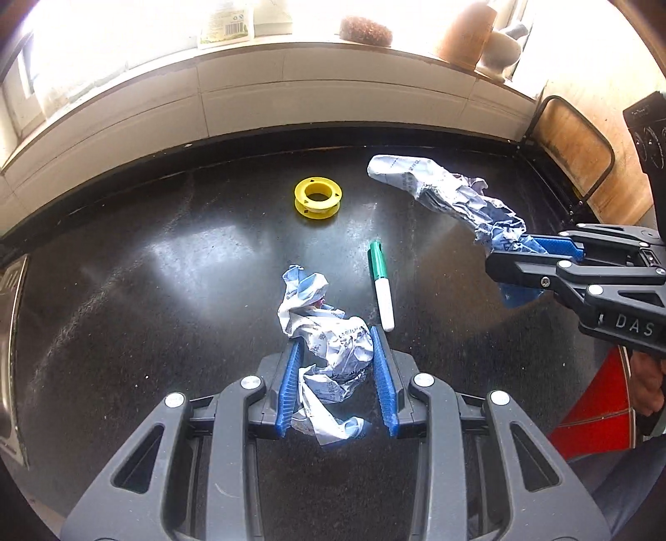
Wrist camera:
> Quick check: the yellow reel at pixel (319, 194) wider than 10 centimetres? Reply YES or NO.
NO.
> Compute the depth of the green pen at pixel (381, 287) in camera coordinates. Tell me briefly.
About 24.7 centimetres from the camera.
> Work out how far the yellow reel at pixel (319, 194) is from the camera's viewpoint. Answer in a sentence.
I'd say 30.9 centimetres.
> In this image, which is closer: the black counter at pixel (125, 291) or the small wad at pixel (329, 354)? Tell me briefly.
The small wad, by the look of it.
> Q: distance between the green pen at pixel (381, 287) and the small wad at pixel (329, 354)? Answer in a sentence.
It's about 15.3 centimetres.
